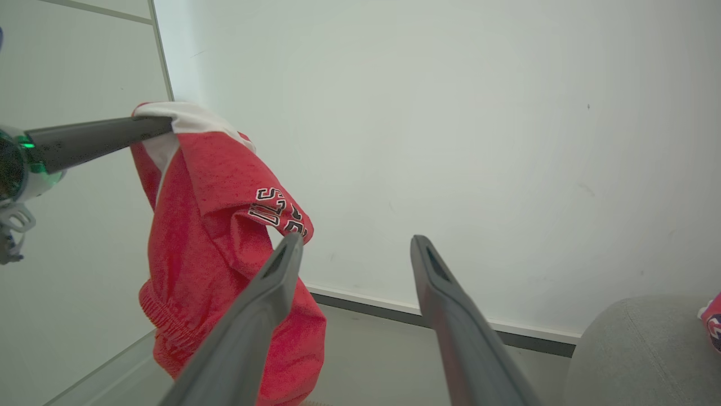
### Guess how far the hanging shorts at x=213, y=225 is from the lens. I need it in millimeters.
Looks like 192 millimeters.

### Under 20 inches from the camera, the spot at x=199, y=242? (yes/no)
Yes

